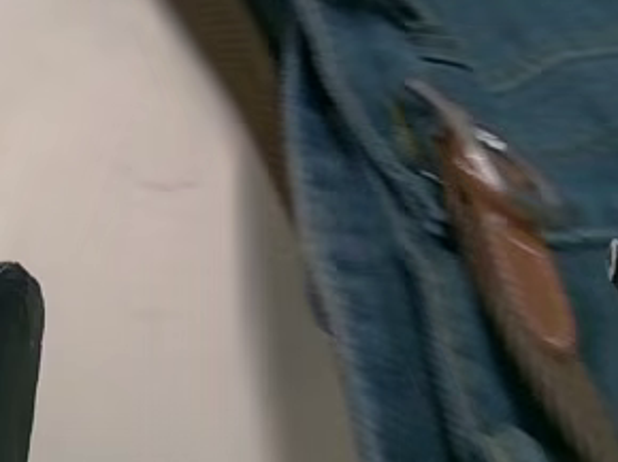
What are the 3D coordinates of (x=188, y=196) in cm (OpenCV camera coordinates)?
(-3.3, -0.9, 22.8)

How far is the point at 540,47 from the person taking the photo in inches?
10.84

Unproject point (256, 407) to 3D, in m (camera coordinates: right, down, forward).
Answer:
(-0.012, 0.039, 0.184)

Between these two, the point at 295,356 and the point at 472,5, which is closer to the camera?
the point at 295,356

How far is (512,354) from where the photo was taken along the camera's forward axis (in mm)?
175

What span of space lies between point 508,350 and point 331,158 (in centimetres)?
6.6

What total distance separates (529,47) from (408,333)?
13.5cm

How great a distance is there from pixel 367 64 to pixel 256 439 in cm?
12.1

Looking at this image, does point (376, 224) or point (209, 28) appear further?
point (209, 28)

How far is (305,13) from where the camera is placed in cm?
24.2

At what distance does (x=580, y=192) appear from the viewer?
0.749ft

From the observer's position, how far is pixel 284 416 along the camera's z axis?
183mm

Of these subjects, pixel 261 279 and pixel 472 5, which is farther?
pixel 472 5

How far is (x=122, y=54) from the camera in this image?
269mm

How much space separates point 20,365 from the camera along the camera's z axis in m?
0.09

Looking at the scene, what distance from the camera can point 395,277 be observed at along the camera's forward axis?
0.623 ft

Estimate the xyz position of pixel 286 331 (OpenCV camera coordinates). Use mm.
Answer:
(-6, 24, 200)

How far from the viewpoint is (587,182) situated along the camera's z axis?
9.13 inches

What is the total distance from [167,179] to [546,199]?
0.10 meters

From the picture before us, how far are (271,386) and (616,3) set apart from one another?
0.654ft

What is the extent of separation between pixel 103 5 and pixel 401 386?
185 mm
